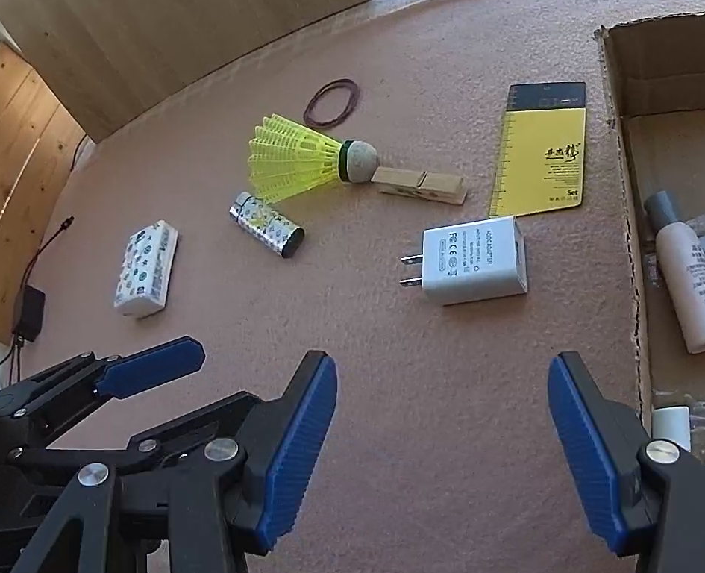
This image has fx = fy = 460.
depth reading for the spot at (480,388): 8.1 inches
distant one of the spot at (401,302), the spot at (674,28): The spot at (401,302)
the spot at (431,262)–the spot at (74,333) distance: 17.3 inches
the spot at (431,262) camera distance: 8.6 inches
measured depth of the spot at (359,565): 7.9 inches
farther target (the spot at (357,33), the spot at (74,333)): The spot at (74,333)
the spot at (359,565) → the spot at (480,388) length: 4.3 inches
